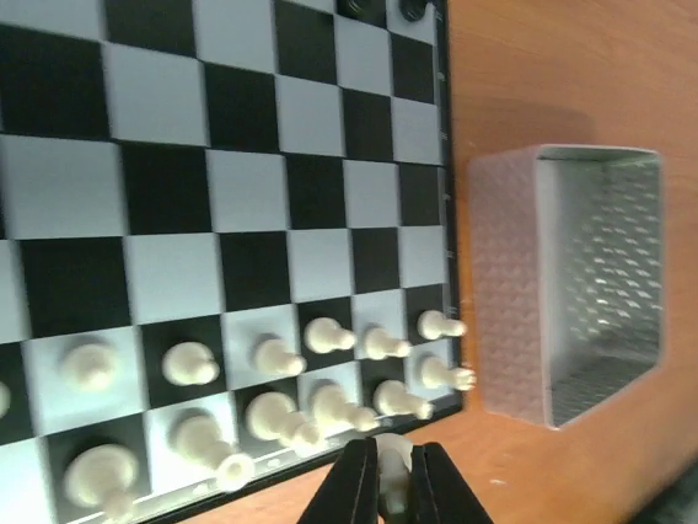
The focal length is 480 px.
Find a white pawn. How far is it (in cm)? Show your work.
Pixel: (189, 363)
Endpoints: (191, 342), (191, 384)
Span in pixels = 384 - 342 = 42 px
Physical span ≈ 1.5 cm
Distance from the camera = focal length × physical span / span in pixels = 480 × 1.5 / 42 = 17.1 cm
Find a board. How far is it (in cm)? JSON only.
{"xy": [227, 175], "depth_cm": 18.7}
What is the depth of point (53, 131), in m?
0.151
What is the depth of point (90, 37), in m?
0.155
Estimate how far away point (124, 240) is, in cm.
16.5
